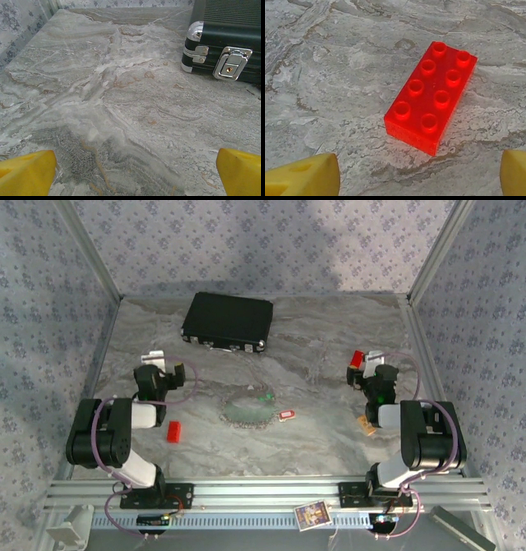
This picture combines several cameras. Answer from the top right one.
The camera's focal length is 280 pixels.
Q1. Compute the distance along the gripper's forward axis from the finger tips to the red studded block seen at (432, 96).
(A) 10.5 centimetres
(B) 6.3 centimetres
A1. B

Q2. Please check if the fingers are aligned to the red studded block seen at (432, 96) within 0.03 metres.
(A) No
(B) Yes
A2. B

